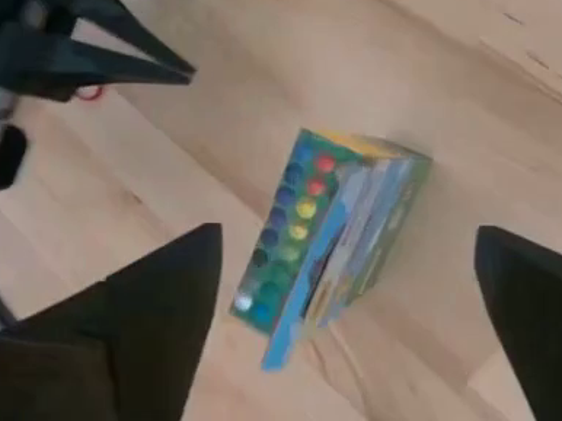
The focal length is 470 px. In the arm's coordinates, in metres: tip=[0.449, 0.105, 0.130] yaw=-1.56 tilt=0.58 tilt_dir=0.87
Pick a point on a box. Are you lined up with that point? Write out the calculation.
Box: at (326, 236)
Where the gripper would land: (455, 201)
Error right in the image: about -0.023 m
Error up in the image: about -0.005 m
Image right, in the arm's axes = (cos(yaw), sin(yaw)) = (cos(-1.56), sin(-1.56)) = (0.011, -1.000)
Image up, in the arm's axes = (-sin(yaw), cos(yaw)) = (1.000, 0.011)
Move = error right * image right + error up * image up = -0.023 * (0.011, -1.000) + (-0.005) * (1.000, 0.011) = (-0.005, 0.023) m
New position = tip + move = (0.449, 0.105) + (-0.005, 0.023) = (0.444, 0.128) m
Length of the move = sqrt((-0.005)^2 + 0.023^2) = 0.024 m
Lined up (within 0.02 m)? 0.024 >= 0.02, so no
